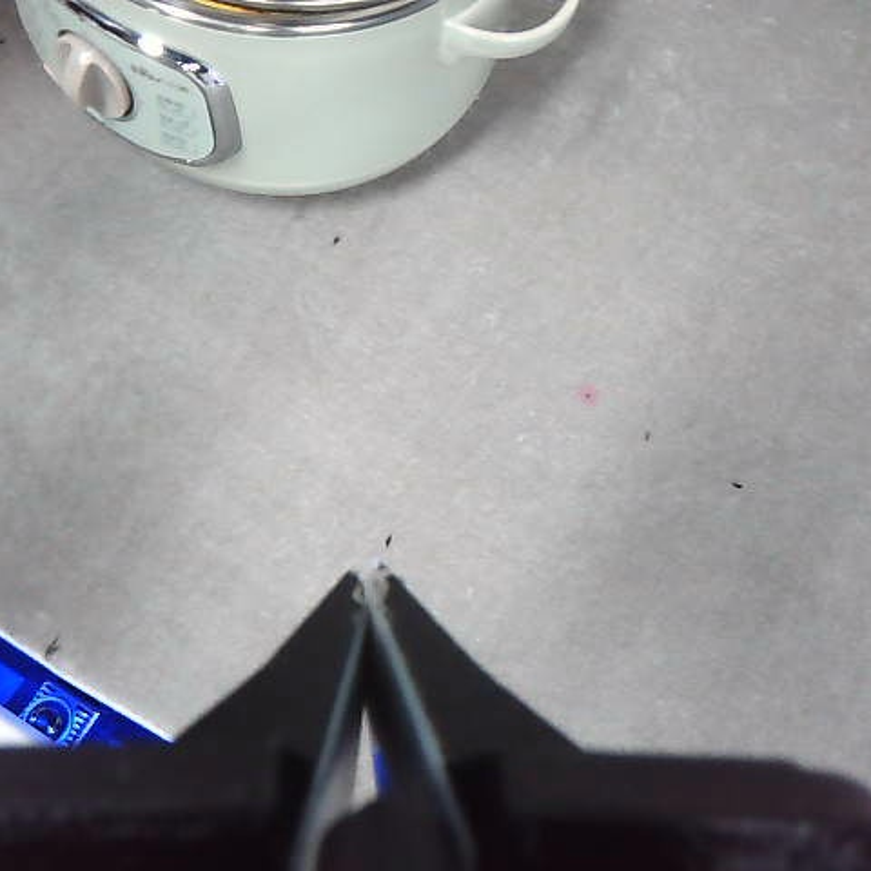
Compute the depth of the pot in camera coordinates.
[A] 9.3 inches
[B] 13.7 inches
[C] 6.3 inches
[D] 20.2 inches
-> [B]
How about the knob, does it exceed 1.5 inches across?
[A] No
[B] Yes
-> [A]
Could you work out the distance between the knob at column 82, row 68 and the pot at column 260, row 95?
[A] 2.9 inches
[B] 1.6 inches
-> [A]
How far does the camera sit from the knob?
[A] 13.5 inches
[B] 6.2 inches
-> [A]
